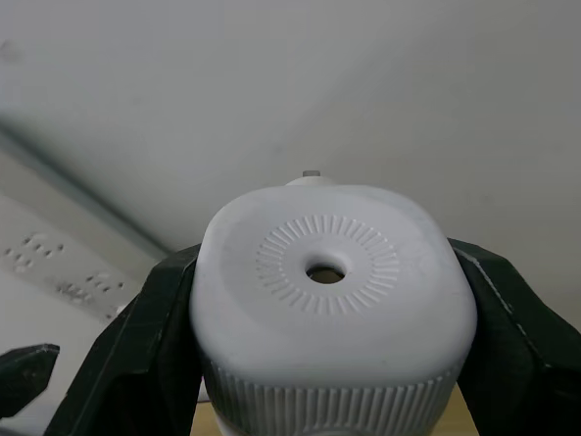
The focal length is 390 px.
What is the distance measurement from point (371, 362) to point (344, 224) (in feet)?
0.109

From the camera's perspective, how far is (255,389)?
0.202 feet

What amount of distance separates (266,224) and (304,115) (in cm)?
9.8

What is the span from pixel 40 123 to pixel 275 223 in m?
0.174

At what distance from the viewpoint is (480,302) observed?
71mm

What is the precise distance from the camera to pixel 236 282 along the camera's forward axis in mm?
71

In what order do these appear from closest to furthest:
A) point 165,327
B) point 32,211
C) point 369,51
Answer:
point 165,327 → point 369,51 → point 32,211

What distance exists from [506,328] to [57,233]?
21.9 cm

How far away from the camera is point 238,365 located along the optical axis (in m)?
0.062

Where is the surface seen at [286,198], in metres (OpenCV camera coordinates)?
(-0.001, -0.005, 0.091)

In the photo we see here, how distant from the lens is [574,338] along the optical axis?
0.197 feet

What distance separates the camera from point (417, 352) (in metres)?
0.062

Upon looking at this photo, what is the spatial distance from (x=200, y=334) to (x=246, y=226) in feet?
0.084

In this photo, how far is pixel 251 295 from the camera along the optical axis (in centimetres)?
6.9

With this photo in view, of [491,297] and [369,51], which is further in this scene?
[369,51]

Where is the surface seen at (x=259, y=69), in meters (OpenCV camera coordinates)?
(-0.013, -0.062, 0.158)

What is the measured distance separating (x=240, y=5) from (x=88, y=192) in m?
0.147

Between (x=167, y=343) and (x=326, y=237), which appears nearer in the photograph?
(x=167, y=343)

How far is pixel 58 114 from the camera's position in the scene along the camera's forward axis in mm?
189

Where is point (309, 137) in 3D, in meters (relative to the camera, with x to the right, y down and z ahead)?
(0.009, -0.037, 0.177)

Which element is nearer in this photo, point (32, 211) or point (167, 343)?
point (167, 343)

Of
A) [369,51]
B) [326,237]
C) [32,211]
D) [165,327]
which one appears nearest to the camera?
[165,327]

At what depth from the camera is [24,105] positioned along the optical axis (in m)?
0.186
